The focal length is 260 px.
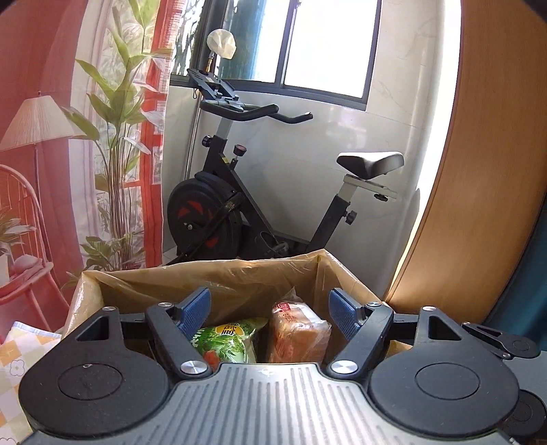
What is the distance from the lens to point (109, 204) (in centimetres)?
71.5

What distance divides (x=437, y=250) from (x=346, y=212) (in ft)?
1.438

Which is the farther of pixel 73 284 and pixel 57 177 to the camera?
pixel 73 284

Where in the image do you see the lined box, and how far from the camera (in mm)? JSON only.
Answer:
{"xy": [212, 277], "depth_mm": 277}

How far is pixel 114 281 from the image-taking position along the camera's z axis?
0.231 metres

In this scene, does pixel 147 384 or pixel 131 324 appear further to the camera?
pixel 131 324

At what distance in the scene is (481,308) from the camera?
17.95 inches

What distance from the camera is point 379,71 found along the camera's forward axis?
0.880 meters

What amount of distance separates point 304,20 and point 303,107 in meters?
0.582

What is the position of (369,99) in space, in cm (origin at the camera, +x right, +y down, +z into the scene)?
(43.6, -57.5, 94.8)

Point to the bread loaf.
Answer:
(297,333)

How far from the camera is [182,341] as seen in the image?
2.83 inches

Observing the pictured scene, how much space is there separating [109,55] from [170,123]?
0.718 meters

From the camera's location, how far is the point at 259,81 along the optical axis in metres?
1.250

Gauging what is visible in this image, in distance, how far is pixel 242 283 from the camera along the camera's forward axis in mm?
291

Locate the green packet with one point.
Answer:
(226, 339)

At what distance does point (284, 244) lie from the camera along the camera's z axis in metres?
0.900

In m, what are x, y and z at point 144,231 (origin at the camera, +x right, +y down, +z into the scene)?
(-0.480, 0.001, 0.900)

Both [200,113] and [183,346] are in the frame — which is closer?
[183,346]

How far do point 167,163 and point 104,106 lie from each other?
72.5 centimetres
